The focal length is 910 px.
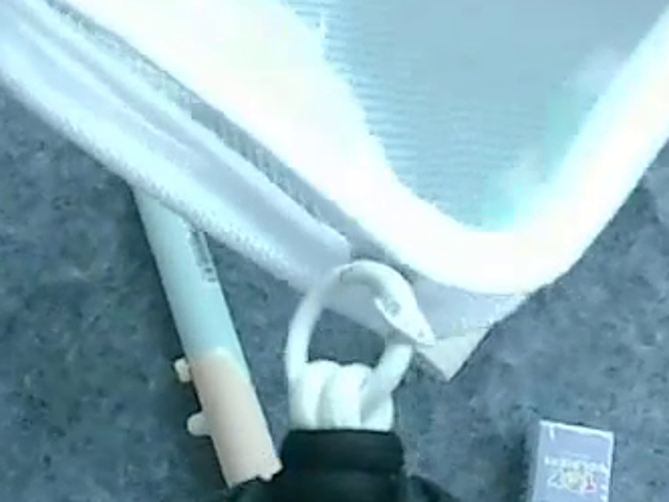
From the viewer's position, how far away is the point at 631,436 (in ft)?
0.644

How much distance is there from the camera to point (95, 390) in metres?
0.205

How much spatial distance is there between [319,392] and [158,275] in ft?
0.343

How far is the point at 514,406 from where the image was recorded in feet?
0.655

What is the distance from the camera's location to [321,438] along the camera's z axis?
11.2 centimetres

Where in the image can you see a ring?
(347,321)

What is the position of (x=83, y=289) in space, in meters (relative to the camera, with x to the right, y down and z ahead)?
(-0.058, 0.009, 0.212)

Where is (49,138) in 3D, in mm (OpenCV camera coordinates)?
(-68, -26, 223)

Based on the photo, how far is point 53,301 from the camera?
21.2 centimetres

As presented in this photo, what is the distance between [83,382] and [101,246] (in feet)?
0.104

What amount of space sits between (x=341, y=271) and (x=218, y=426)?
81 mm

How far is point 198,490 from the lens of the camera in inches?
7.80

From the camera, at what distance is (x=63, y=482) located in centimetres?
20.0

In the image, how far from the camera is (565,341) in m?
0.203

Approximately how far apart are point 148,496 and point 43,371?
37mm
